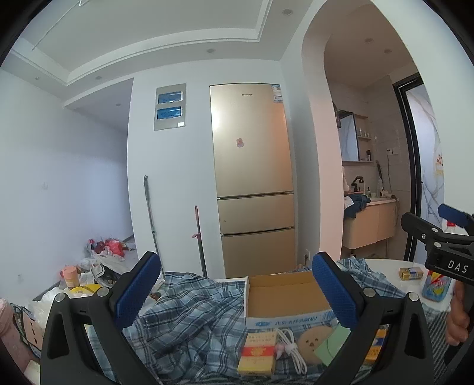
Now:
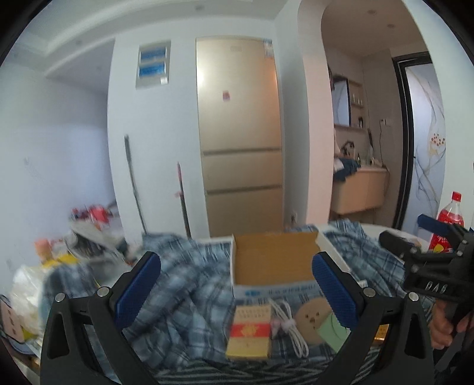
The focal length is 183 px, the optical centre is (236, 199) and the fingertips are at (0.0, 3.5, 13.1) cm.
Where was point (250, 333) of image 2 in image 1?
[258, 353]
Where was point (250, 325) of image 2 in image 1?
[258, 347]
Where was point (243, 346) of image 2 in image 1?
[252, 363]
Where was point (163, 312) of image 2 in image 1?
[185, 337]
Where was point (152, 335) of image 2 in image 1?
[175, 354]
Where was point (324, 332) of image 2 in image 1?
[321, 353]
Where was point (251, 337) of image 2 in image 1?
[258, 356]
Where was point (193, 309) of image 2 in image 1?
[210, 336]
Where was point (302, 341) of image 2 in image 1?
[302, 360]
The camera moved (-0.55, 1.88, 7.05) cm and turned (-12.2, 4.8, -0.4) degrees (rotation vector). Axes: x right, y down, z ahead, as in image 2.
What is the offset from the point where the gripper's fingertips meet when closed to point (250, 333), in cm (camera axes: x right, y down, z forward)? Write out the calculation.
Match in image 1: (258, 353)
Lens distortion: too large to triangulate
Depth ≈ 19.8 cm
Right of the camera ≈ 1.9 cm
Down from the camera ≈ 18.1 cm
Offset = (right, down, depth) − fingertips = (1.9, 18.1, 19.8) − (0.0, 3.5, 13.1) = (1.9, 14.6, 6.7) cm
Between the fingers? no
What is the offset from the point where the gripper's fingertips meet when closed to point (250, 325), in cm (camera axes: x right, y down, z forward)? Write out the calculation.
Match in image 1: (258, 347)
Lens distortion: too large to triangulate
Depth ≈ 21.0 cm
Right of the camera ≈ 1.9 cm
Down from the camera ≈ 17.5 cm
Offset = (right, down, depth) − fingertips = (1.9, 17.5, 21.0) − (0.0, 3.5, 13.1) = (1.9, 14.0, 7.9) cm
Between the fingers? no
